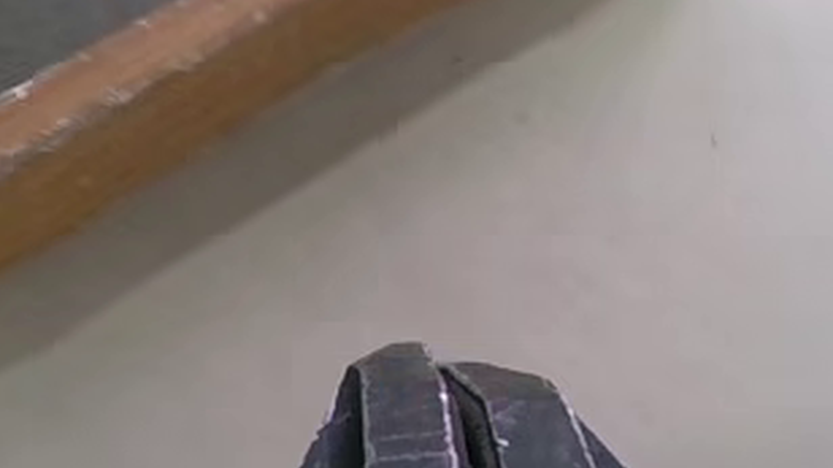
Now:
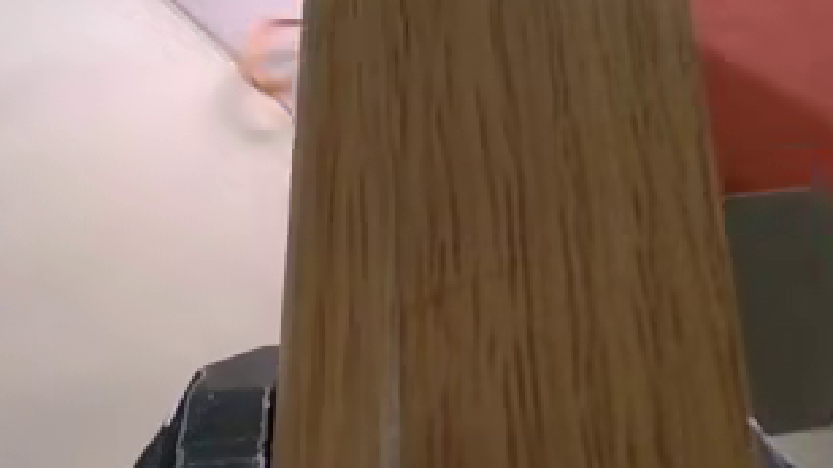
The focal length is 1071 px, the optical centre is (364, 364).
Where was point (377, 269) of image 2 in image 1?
moved
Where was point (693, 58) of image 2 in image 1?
moved
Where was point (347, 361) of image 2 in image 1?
moved
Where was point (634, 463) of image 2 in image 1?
moved
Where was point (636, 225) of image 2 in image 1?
moved
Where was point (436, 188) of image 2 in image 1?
moved
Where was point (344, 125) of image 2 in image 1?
moved
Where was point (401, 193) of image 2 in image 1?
moved
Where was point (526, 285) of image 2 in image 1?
moved
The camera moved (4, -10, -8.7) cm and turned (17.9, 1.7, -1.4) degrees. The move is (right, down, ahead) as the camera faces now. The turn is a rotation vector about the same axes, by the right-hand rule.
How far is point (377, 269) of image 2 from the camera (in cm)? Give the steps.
In image 1: it moved, so can't triangulate
Estimated depth ~ 7.0 cm
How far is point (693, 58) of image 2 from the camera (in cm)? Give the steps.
In image 1: it moved, so can't triangulate
Estimated depth ~ 7.9 cm
